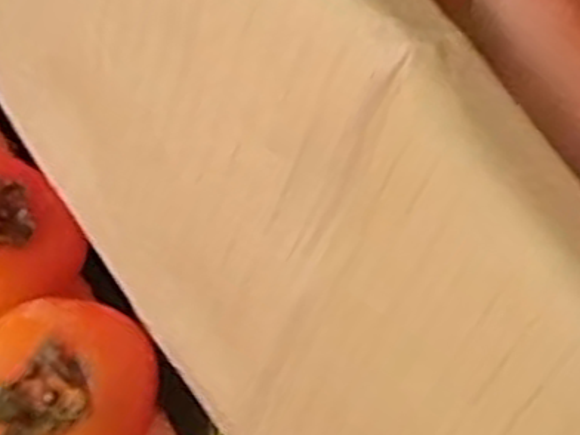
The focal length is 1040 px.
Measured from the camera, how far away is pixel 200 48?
0.227 meters

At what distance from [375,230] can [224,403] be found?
0.089 meters

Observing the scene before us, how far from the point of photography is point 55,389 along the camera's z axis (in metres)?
0.356

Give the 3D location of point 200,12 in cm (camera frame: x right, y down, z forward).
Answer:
(-1.9, -4.2, 22.3)

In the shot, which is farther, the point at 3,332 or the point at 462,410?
the point at 3,332

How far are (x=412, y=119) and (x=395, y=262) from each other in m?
0.026

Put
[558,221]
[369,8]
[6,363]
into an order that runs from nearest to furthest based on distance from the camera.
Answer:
[558,221] → [369,8] → [6,363]

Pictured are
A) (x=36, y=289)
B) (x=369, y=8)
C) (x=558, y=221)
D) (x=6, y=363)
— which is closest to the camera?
(x=558, y=221)

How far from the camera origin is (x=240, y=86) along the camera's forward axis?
0.218m

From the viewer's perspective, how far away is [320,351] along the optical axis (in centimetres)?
22.1

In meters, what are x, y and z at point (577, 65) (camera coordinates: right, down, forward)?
(0.051, -0.027, 0.191)

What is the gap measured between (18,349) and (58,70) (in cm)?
11.4

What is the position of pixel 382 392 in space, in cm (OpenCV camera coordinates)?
(1.8, 3.5, 20.3)

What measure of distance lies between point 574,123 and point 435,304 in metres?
0.042

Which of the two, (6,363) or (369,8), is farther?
(6,363)

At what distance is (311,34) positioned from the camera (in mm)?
199

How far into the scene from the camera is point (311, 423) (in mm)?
230

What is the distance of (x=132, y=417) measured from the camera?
36.6cm

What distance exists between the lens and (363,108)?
193 millimetres

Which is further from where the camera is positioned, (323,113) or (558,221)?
(323,113)

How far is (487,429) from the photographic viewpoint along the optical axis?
0.580 feet

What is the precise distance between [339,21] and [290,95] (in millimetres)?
19
